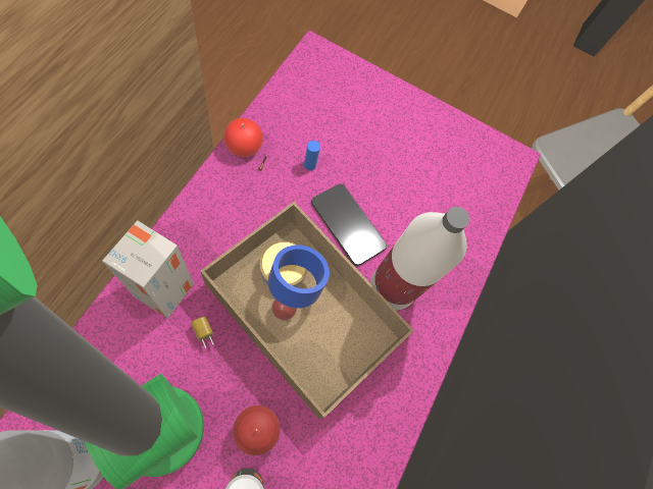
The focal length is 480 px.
what depth is the phone at (349, 224) at
In m, please. No need to be exact. Leave out the unit.
0.91
Length of the straight line joining pixel (271, 425) and the ball at (283, 311) in m? No need to be exact. Leave out the unit.
0.18
What distance separates the ball at (283, 311) from the camera in m? No need to be exact. Leave out the unit.
0.80
How far away does the cylinder at (311, 155) sit from the point where this was shot in m? No need to be exact. Leave out the unit.
0.90
